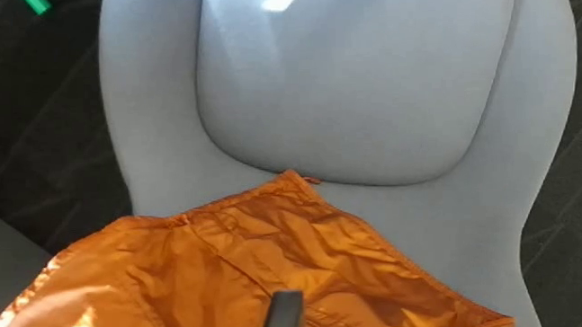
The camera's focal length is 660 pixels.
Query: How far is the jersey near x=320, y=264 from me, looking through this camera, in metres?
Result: Roughly 0.888 m.
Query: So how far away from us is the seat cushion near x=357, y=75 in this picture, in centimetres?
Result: Its depth is about 91.4 cm.
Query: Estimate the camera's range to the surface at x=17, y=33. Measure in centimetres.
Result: Around 129.0 cm.
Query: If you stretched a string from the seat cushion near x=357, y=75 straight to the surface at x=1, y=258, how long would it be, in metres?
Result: My estimate is 0.657 m.
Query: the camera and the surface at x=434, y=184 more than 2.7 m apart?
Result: no
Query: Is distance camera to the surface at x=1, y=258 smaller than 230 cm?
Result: yes
